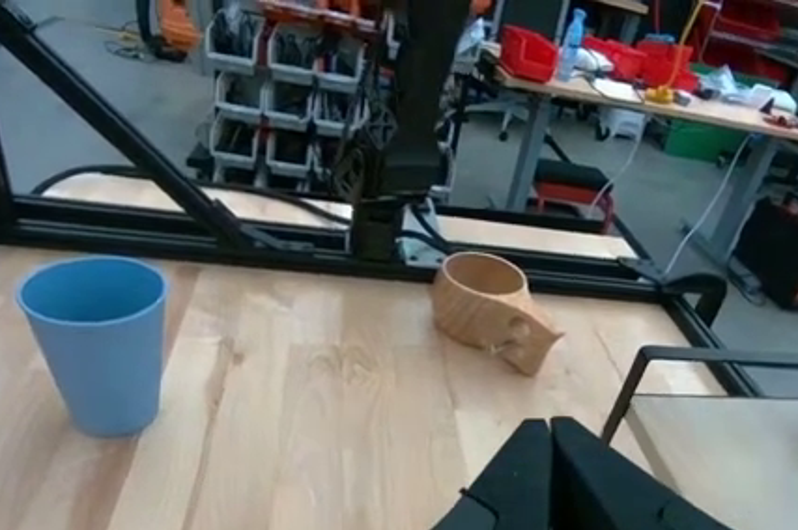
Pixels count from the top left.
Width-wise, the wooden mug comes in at 9.2 cm.
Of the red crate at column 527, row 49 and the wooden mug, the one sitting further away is the red crate.
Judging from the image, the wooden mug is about 13.5 cm long.
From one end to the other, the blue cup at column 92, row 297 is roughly 12.1 cm.
